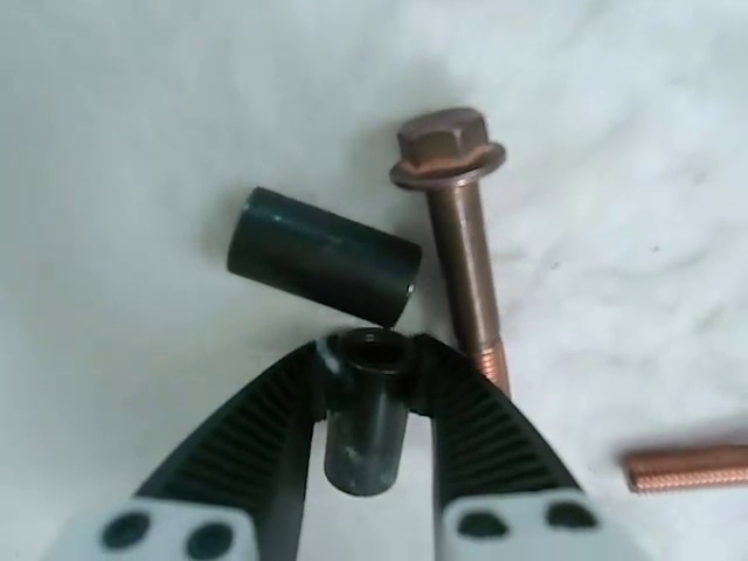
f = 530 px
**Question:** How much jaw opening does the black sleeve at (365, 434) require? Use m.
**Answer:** 0.019 meters

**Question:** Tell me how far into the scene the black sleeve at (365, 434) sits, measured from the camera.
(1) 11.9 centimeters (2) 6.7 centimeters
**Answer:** 1

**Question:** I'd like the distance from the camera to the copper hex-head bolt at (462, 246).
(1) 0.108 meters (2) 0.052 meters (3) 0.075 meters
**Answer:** 1

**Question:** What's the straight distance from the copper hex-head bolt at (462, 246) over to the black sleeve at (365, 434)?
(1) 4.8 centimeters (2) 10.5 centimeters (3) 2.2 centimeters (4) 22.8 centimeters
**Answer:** 1

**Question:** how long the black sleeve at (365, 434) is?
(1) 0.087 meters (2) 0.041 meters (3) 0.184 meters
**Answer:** 2

